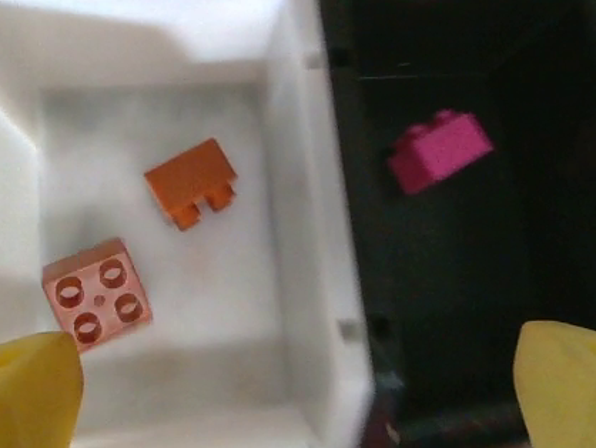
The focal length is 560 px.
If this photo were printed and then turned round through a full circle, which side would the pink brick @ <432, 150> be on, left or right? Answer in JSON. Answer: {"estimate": "right"}
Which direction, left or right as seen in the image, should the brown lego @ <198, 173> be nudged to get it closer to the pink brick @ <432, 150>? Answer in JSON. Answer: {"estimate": "right"}
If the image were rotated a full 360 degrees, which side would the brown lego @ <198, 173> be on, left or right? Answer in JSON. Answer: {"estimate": "left"}
